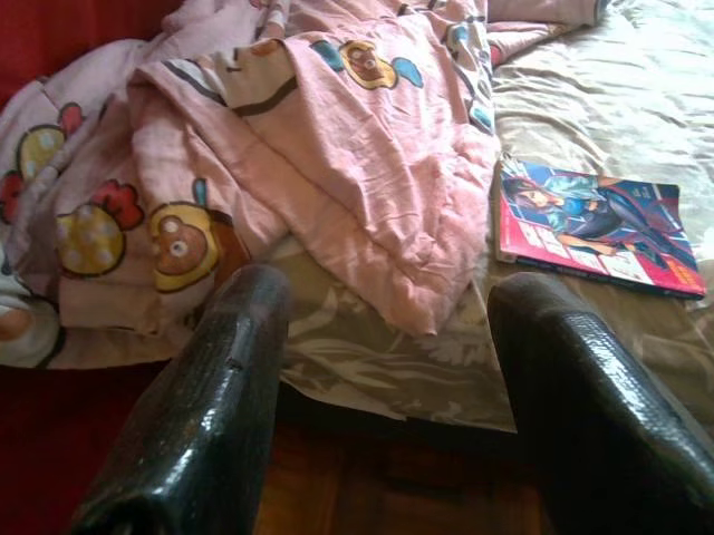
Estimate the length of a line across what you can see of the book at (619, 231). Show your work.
True size ≈ 22.6 cm
Opposite edges: (494, 211), (688, 242)
Size in pixels = √((688 - 494)² + (242 - 211)²) = 196 px
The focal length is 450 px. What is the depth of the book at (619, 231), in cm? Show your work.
Depth = focal length × true size / size in pixels = 450 × 22.6 / 196 = 51.9 cm
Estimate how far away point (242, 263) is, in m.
0.433
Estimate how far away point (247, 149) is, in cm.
46.6
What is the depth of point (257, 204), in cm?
44.6
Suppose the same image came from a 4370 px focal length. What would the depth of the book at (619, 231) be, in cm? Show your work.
Depth = focal length × true size / size in pixels = 4370 × 22.6 / 196 = 503.9 cm
